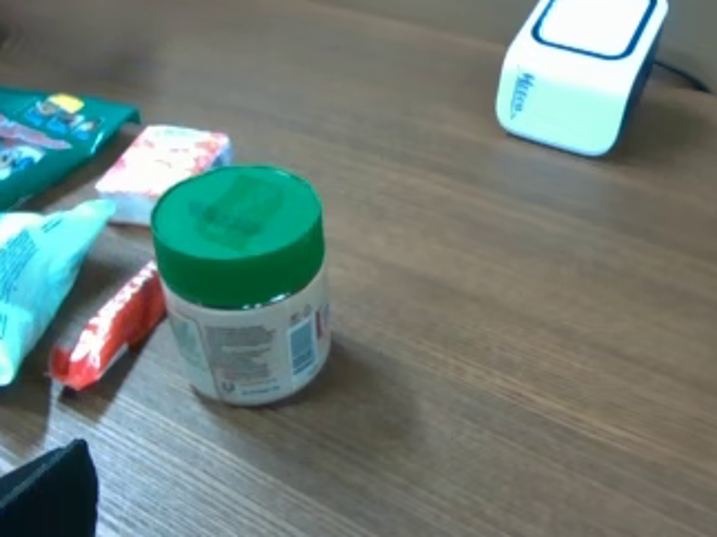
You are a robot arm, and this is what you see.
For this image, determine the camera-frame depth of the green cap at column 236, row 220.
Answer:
That's 0.274 metres.
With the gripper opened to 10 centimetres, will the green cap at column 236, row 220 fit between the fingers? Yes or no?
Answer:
Yes.
